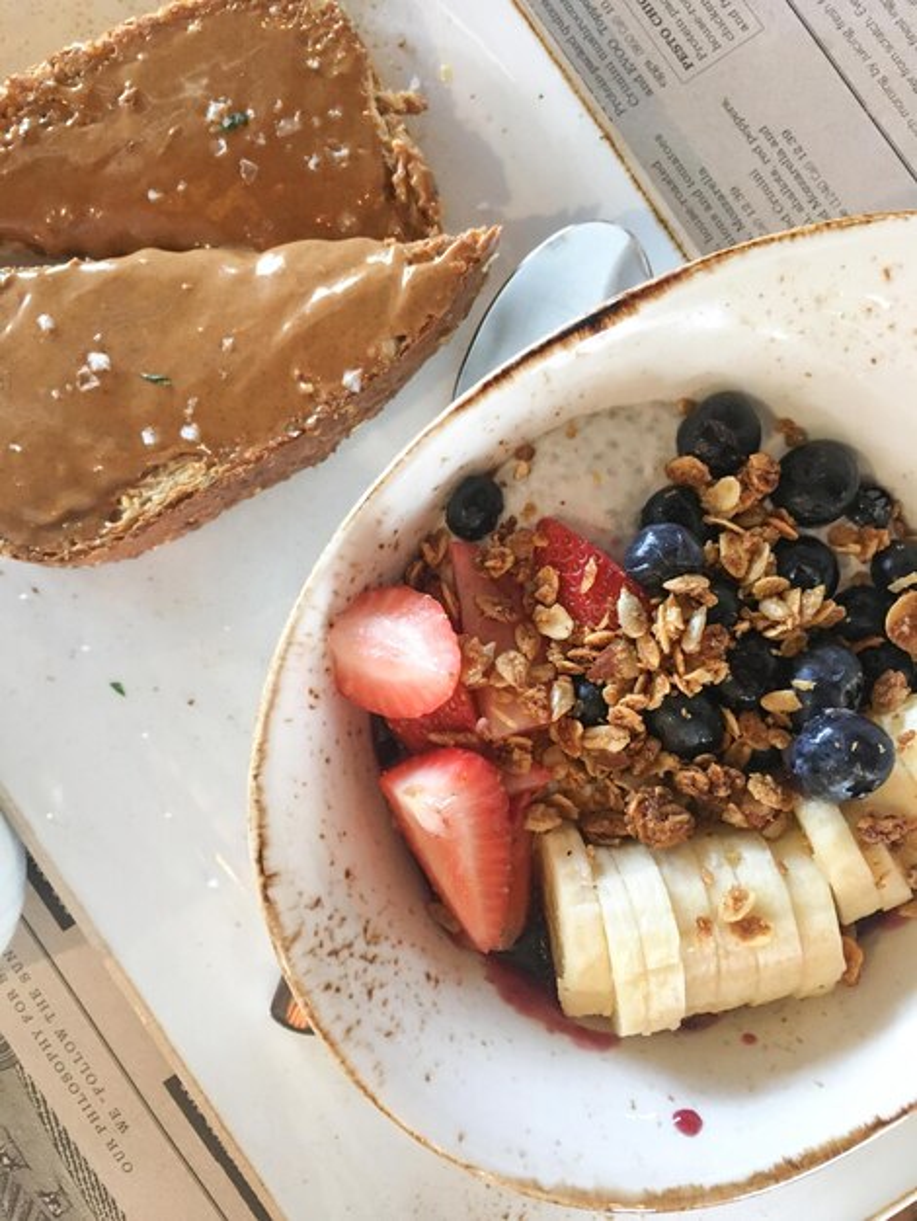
The object referred to as the banana slice located at (574,925) is roughly 1.2 inches long.
From one end to the other, the sliced strawberry located at (459,835) is roughly 1.3 inches.
The real width of the blueberry located at (839,755) is roughly 0.7 inches.
The overall length of the metal spoon located at (518,326) works out to 5.9 inches.
